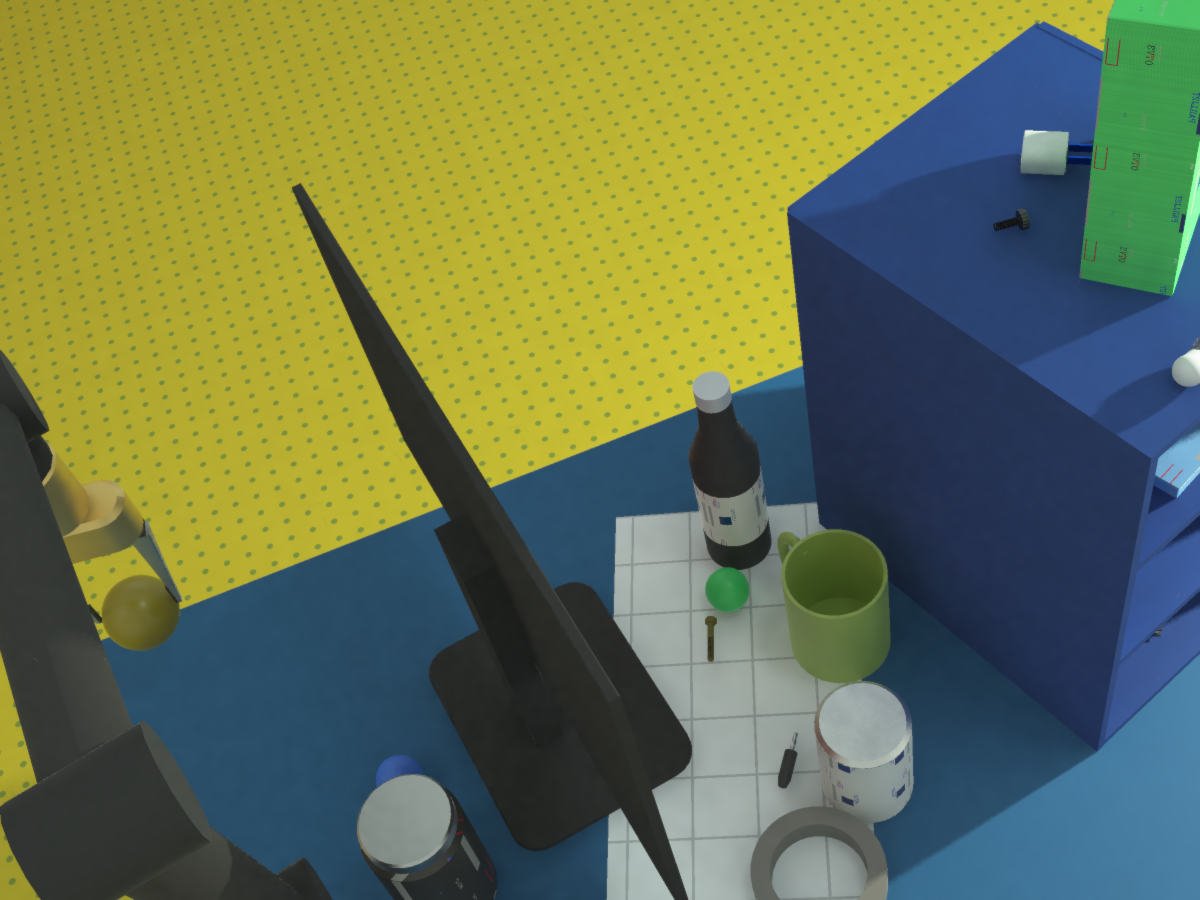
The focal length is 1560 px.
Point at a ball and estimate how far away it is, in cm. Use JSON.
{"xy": [140, 613], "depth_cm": 134.7}
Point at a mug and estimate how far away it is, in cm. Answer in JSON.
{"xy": [833, 589], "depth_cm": 137.4}
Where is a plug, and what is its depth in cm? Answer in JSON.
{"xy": [1050, 153], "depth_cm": 108.6}
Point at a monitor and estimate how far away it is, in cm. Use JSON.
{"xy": [523, 632], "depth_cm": 121.3}
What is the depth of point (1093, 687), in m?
1.197
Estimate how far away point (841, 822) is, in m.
1.238
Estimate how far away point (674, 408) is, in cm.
270.4
